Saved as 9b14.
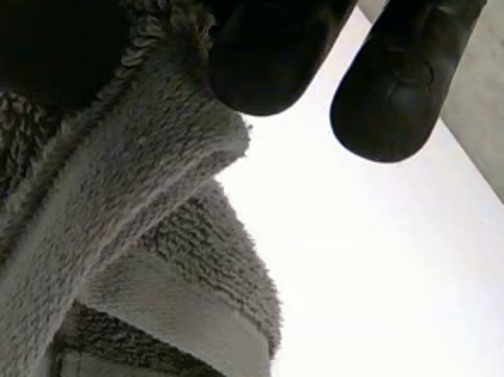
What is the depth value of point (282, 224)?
The depth is 0.369 meters.
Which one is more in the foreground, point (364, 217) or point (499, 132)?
Point (364, 217), I think.
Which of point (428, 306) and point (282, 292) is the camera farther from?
Point (428, 306) lies farther out.
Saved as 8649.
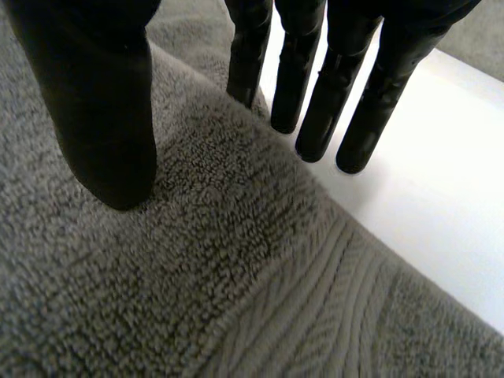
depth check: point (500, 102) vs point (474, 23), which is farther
It's point (474, 23).
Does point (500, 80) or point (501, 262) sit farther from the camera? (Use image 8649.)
Point (500, 80) is farther.
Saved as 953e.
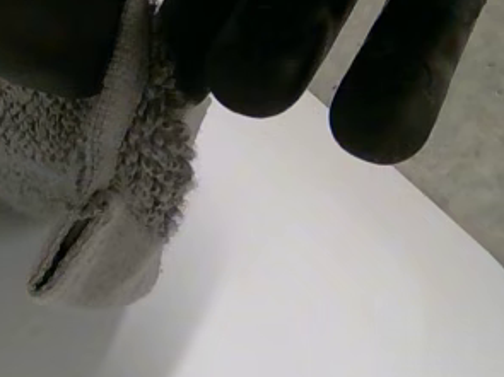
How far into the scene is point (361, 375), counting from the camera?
Depth: 0.337 meters.
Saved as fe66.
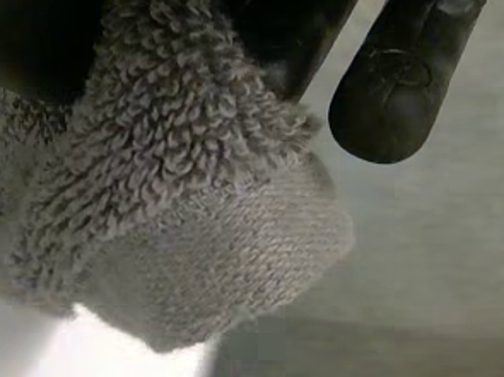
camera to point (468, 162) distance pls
I'd estimate 0.729 meters.
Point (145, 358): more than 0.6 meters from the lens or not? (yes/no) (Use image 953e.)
No
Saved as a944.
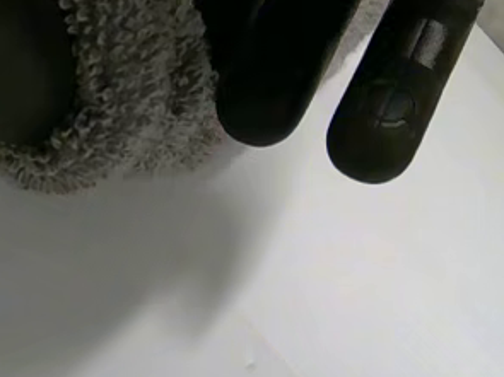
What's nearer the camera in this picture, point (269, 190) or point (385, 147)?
Point (385, 147).
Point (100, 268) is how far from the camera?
About 0.134 meters from the camera.
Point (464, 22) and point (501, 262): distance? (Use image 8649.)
approx 0.396 meters
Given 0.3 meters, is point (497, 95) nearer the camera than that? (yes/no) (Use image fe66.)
No
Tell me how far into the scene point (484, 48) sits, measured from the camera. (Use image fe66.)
That's 0.658 meters.
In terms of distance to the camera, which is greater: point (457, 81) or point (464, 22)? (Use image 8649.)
It's point (464, 22).
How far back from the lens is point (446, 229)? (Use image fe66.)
Point (446, 229) sits about 0.782 meters away.
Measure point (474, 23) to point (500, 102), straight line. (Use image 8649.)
About 0.157 meters, straight-line.
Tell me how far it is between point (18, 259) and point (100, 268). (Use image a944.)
~0.018 meters
